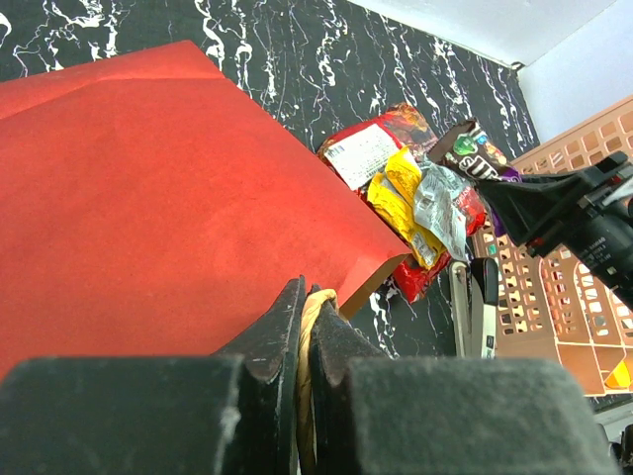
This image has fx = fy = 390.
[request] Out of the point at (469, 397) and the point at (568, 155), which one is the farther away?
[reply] point at (568, 155)
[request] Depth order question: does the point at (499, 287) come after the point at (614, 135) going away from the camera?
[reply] Yep
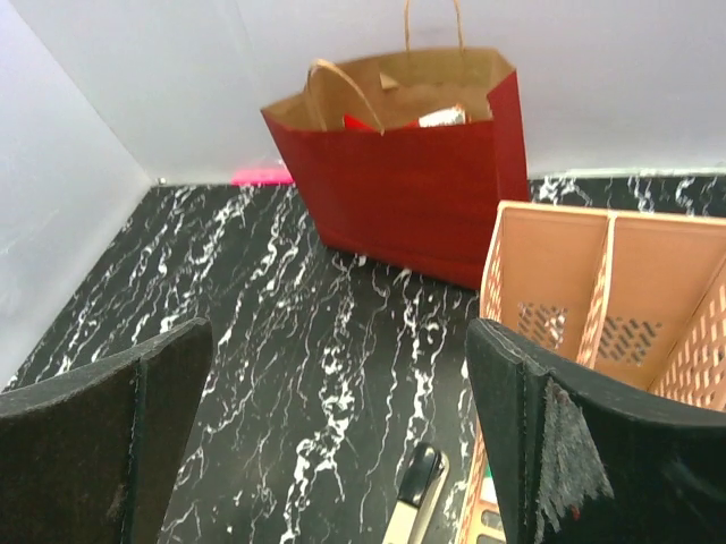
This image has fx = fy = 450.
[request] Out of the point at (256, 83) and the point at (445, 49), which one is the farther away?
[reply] point at (256, 83)
